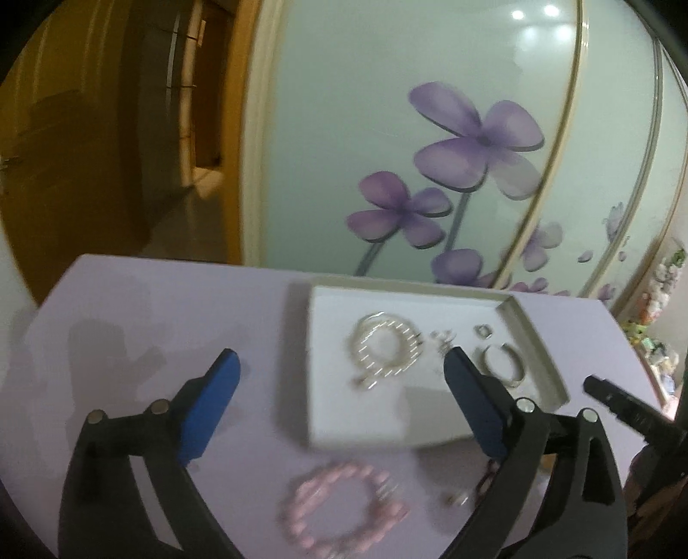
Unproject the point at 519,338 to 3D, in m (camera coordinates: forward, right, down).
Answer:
(0.302, 0.245, 0.081)

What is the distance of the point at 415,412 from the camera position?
212mm

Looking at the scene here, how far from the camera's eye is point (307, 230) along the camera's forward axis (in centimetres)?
66.7

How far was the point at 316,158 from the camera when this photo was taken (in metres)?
0.545

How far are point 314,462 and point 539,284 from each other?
1.181 meters

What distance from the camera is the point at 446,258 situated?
29.78 inches

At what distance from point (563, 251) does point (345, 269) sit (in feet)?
3.030

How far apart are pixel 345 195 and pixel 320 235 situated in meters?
0.130

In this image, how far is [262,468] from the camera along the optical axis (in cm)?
15.4

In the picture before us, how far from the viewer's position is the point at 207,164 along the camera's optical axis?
2677 mm

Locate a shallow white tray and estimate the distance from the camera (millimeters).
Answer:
[331, 404], 206 millimeters

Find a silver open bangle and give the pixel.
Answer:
(503,365)

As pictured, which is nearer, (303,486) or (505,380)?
(303,486)

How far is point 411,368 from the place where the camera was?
9.84 inches

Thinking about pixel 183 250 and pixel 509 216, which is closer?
pixel 509 216

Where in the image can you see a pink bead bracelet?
(344,507)

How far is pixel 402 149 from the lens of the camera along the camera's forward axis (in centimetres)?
54.2

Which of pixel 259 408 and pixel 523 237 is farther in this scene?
pixel 523 237

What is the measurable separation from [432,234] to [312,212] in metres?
0.332

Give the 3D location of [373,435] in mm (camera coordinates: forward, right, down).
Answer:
(190, 25, 128)

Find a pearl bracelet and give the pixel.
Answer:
(385,346)
